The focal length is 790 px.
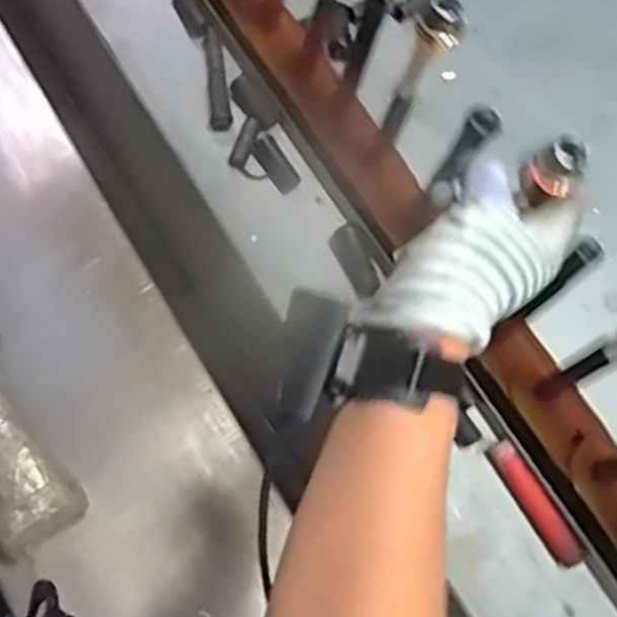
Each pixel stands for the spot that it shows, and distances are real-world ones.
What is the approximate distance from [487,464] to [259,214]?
0.825 feet

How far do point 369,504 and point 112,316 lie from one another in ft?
1.479

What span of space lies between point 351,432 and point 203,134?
12.65 inches

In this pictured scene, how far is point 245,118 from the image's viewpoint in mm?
639

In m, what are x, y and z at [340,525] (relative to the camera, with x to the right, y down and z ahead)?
(0.013, 0.104, 0.390)

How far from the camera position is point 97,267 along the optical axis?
783 mm

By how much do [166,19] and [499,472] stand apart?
0.460 m

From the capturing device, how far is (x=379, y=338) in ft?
1.391

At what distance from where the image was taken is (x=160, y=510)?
0.755 m

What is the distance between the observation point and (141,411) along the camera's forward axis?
755mm

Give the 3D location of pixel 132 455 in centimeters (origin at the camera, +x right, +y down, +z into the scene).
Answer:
(-17.1, 14.0, 74.8)

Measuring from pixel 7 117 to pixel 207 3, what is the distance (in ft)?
0.938

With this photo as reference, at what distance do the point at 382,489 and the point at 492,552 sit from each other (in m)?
0.211

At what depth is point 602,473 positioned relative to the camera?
0.565 meters

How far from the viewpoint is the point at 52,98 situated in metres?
0.826

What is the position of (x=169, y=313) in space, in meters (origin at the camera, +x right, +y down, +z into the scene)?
(-0.141, 0.004, 0.773)

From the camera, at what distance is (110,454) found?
29.31 inches

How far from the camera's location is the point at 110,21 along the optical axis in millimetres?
680
